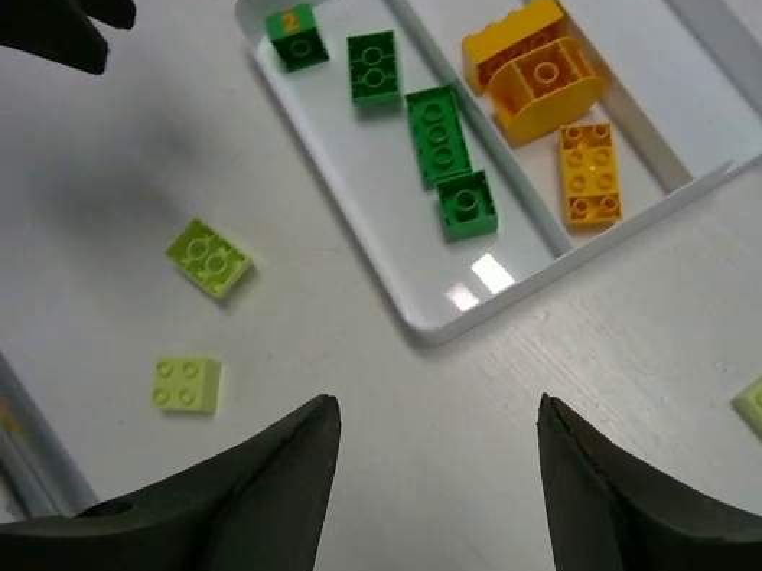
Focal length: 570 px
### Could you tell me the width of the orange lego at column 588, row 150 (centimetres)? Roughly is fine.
3 centimetres.

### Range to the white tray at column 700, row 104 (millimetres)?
360 millimetres.

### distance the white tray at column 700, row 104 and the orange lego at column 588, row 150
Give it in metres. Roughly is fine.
0.09 metres.

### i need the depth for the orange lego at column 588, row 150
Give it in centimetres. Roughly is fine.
34 centimetres.

